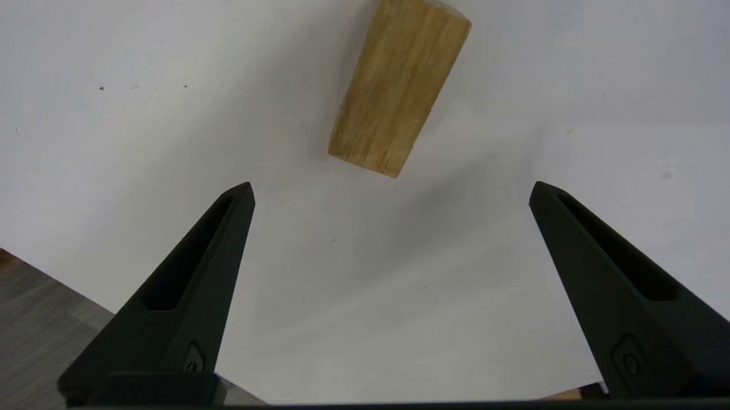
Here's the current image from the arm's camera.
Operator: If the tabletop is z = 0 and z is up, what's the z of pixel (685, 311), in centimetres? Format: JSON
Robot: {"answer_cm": 11}
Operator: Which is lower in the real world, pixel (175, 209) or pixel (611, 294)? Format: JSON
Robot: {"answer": "pixel (175, 209)"}
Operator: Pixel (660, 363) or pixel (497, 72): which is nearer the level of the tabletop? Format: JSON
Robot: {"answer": "pixel (497, 72)"}
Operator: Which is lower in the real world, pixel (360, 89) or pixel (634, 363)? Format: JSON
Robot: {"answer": "pixel (360, 89)"}
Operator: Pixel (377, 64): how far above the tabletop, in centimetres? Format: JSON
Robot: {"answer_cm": 3}
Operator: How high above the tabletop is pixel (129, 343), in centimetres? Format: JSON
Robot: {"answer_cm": 12}
